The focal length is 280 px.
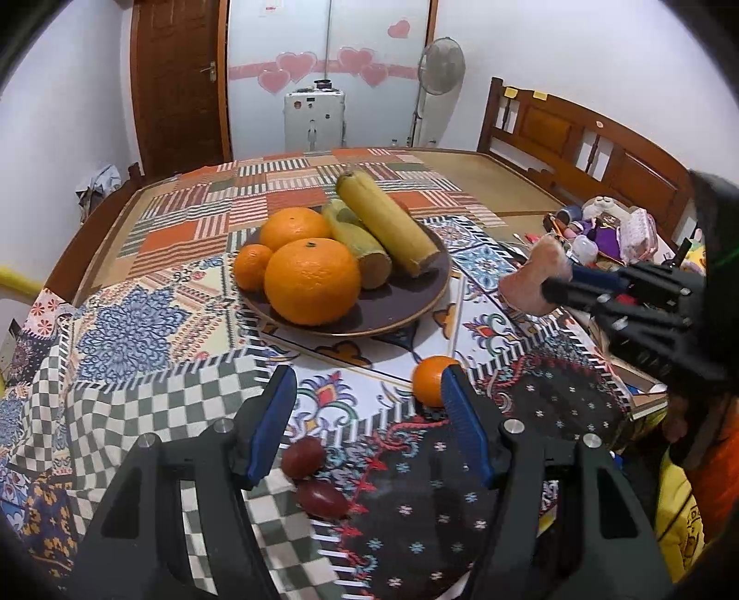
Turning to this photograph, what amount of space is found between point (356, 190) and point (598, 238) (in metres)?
0.890

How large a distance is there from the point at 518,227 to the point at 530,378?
0.756 m

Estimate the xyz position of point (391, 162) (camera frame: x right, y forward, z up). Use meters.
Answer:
(0.091, 1.112, 0.575)

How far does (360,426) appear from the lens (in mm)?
161

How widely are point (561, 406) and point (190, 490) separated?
0.263 m

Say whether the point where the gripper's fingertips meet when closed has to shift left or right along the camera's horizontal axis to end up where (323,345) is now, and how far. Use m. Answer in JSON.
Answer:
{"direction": "left", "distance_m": 0.034}

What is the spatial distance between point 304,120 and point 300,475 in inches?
69.85

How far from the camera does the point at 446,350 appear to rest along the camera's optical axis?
0.210 metres

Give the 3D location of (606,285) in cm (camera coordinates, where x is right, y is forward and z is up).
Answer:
(16.3, 14.6, 0.9)

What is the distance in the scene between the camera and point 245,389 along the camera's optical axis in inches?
6.81

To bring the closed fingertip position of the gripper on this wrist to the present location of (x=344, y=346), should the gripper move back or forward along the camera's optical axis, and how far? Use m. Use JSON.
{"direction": "forward", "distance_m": 0.076}

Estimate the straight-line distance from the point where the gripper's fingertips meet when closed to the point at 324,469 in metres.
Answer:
0.068

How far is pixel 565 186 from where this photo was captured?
1054 millimetres

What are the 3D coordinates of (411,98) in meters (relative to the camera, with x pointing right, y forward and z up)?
(0.323, 1.832, 1.578)

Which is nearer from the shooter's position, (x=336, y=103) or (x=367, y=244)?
(x=367, y=244)

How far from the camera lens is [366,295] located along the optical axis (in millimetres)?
234

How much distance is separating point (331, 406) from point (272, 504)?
0.074m

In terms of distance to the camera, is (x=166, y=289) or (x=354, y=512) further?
(x=166, y=289)

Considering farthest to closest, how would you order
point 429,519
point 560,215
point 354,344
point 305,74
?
point 305,74, point 560,215, point 354,344, point 429,519

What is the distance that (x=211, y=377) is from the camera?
6.92 inches

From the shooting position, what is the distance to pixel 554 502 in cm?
11.7

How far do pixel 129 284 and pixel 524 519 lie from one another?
1.238ft

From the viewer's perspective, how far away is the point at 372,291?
239 millimetres

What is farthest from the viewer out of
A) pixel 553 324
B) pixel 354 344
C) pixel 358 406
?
pixel 553 324

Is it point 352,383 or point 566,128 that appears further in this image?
point 566,128

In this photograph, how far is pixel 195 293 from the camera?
0.238 meters

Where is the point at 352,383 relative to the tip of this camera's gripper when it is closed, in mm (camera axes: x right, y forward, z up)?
(-12, 53, -23)
